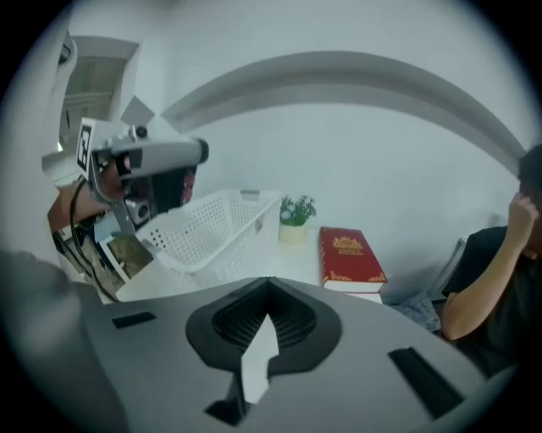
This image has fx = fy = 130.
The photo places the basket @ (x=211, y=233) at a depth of 462 millimetres.
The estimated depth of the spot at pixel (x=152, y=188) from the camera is 116 millimetres.
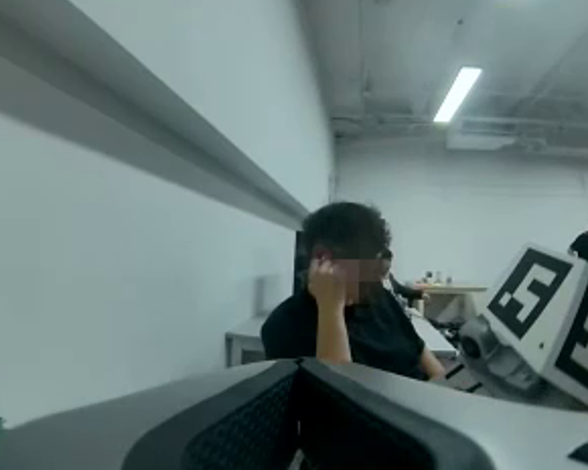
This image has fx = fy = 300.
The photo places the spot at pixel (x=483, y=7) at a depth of 2061 millimetres.
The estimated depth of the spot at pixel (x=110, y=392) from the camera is 678 millimetres.
